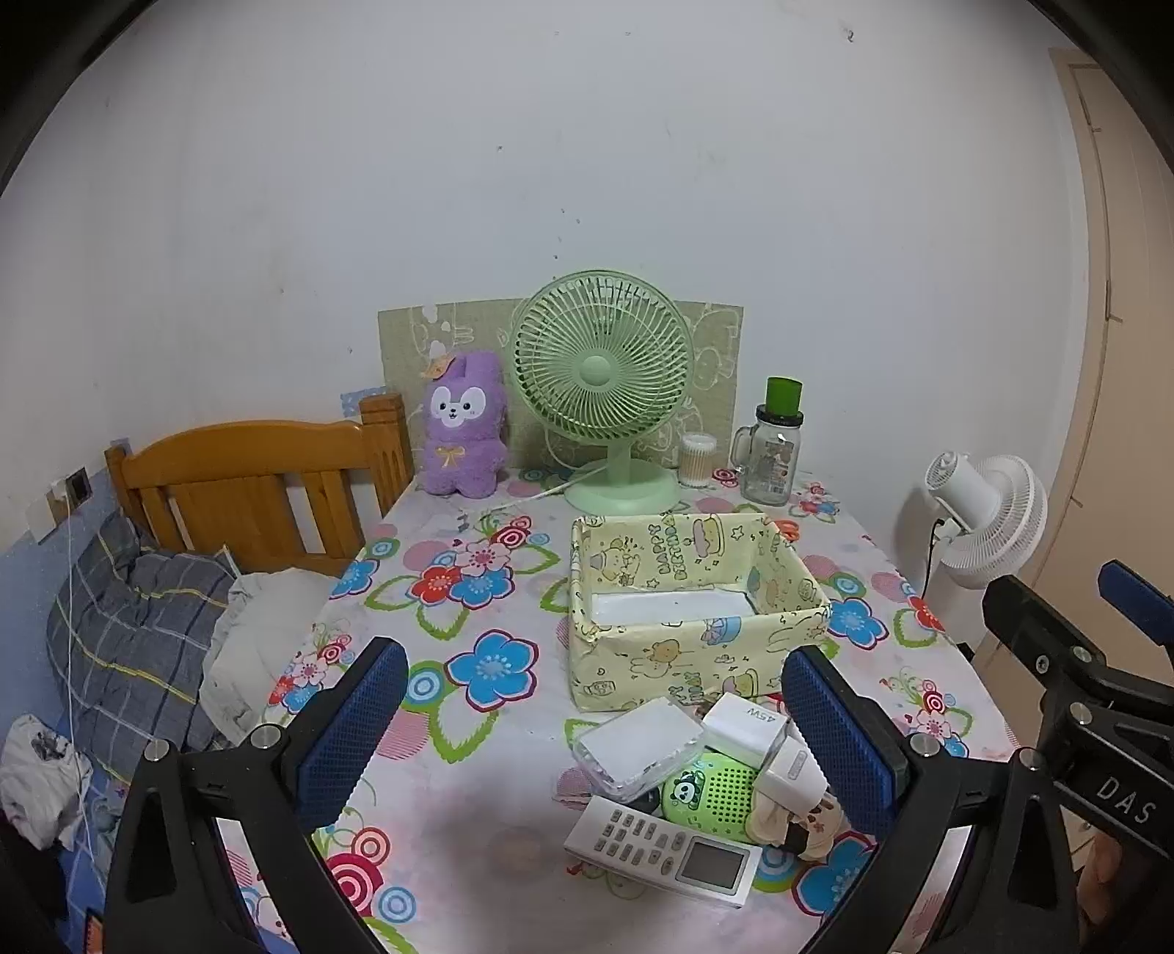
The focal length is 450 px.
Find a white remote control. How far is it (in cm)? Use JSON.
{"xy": [637, 846], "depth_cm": 22.6}
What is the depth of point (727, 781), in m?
0.276
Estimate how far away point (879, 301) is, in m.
0.634
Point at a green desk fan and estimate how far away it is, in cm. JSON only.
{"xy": [601, 352], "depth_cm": 47.5}
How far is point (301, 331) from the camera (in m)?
0.639
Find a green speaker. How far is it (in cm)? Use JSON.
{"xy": [706, 796], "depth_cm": 26.6}
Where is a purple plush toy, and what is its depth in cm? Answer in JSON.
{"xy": [467, 398], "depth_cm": 64.4}
